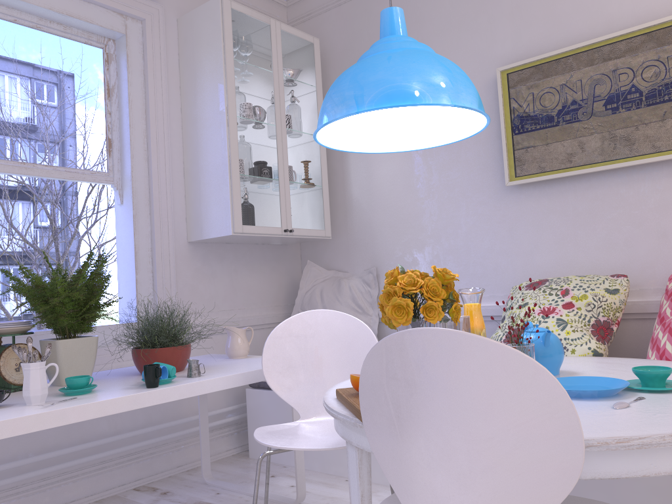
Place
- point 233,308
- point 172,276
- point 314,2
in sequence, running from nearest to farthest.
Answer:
point 172,276 → point 233,308 → point 314,2

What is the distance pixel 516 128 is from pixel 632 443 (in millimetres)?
2255

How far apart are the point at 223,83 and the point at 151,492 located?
211 centimetres

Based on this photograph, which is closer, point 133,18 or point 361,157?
point 133,18

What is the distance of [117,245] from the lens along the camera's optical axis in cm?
321

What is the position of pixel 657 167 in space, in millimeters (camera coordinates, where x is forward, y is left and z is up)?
(2647, -1464, 384)

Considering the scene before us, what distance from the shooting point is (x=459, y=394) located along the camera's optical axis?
97cm

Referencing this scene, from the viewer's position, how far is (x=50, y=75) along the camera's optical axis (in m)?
2.94

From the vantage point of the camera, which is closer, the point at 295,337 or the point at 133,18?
the point at 295,337

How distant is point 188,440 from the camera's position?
3205 millimetres

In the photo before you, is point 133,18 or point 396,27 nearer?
point 396,27

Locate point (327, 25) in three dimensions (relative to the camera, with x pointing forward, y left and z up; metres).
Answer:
(3.91, 0.06, 1.52)

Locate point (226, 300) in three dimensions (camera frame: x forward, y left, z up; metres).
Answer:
(3.50, 0.66, -0.29)

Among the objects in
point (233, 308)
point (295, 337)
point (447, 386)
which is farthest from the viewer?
point (233, 308)

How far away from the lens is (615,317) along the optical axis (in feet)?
8.25

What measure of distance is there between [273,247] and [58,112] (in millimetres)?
1497

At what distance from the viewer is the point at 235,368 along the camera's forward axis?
2376 millimetres

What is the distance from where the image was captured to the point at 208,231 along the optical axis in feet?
10.5

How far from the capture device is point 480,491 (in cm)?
97

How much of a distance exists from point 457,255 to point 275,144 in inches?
48.3

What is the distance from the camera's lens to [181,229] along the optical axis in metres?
3.30

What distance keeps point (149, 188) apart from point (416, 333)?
2.52 m

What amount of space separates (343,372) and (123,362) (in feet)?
4.41
